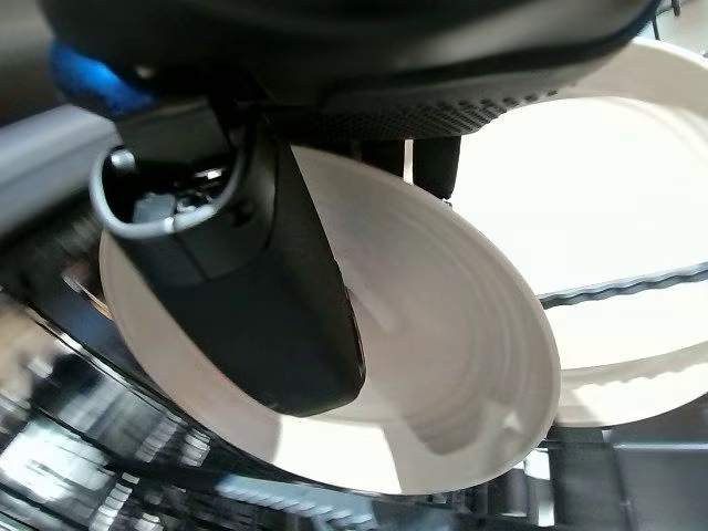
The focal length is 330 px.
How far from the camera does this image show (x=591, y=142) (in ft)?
0.526

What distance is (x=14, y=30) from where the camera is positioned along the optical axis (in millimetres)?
129

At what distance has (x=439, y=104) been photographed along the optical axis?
2.44 inches

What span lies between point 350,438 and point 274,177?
16.0cm

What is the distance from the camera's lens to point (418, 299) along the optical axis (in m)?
0.112

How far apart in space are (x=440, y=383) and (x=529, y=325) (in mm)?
56

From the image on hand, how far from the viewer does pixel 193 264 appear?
6.0 cm

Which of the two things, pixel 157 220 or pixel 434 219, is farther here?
pixel 434 219

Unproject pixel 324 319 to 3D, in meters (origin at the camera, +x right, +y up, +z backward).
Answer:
(-0.007, -0.010, -0.076)

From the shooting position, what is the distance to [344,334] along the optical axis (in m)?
0.083

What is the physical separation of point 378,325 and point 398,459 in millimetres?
94

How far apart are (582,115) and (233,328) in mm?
186

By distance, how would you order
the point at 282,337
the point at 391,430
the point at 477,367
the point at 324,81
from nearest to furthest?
the point at 324,81, the point at 282,337, the point at 477,367, the point at 391,430

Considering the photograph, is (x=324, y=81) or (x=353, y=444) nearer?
(x=324, y=81)

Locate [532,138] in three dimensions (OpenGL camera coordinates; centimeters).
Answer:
(8.9, 6.8, -16.8)

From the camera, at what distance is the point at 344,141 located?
0.247 feet

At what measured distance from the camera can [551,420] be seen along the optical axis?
11.5 centimetres

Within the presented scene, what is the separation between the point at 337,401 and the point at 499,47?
0.084 metres

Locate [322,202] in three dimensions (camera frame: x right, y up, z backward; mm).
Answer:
(-8, 19, -88)

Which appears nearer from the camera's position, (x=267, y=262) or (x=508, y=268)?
(x=267, y=262)

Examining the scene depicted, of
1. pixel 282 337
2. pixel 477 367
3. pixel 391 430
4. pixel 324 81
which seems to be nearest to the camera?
pixel 324 81

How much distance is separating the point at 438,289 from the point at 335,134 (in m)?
0.056

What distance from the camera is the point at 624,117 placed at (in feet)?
0.513
